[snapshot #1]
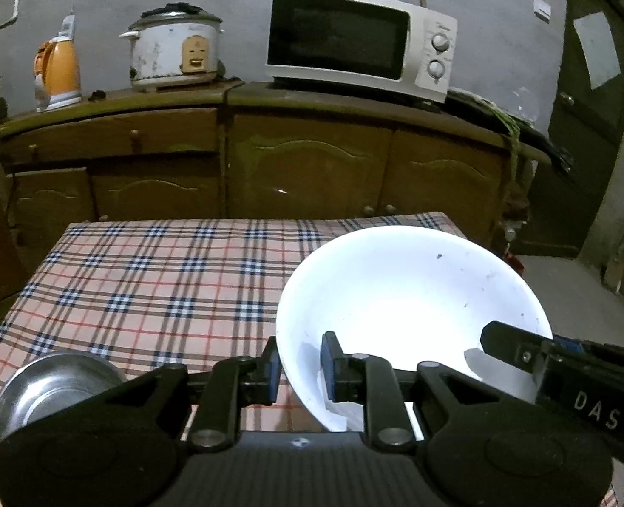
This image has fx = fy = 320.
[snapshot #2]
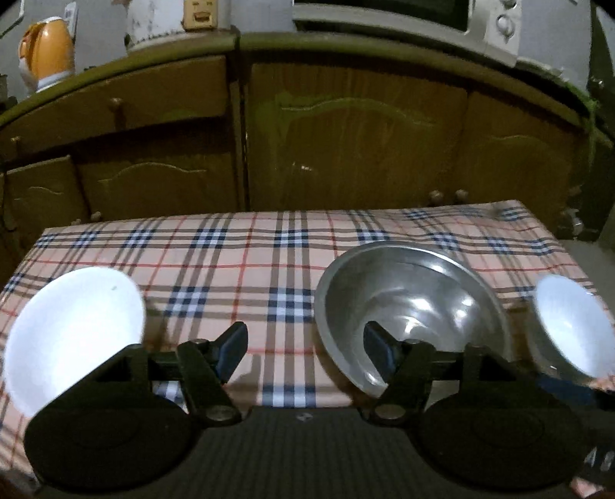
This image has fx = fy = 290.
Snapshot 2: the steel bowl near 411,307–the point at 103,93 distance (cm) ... 55.7
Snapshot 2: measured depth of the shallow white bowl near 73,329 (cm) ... 19.0
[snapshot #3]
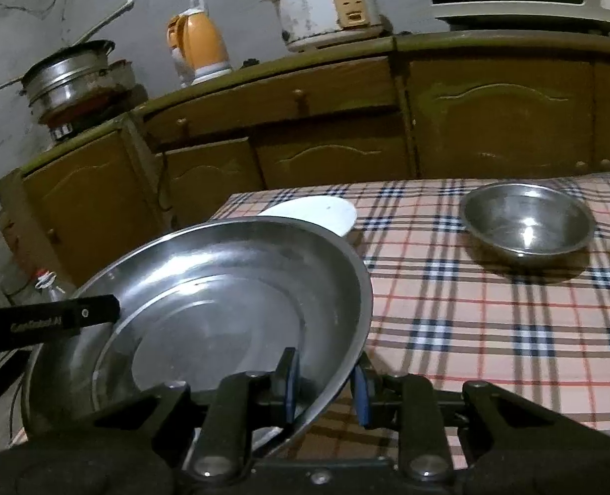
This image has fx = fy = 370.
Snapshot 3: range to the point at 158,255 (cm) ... 24.1
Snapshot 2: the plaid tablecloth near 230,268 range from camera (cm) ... 29.0
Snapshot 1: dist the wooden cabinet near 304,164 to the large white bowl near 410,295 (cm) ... 56.3
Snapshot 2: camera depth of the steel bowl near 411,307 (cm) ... 24.9
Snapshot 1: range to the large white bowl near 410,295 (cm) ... 20.0
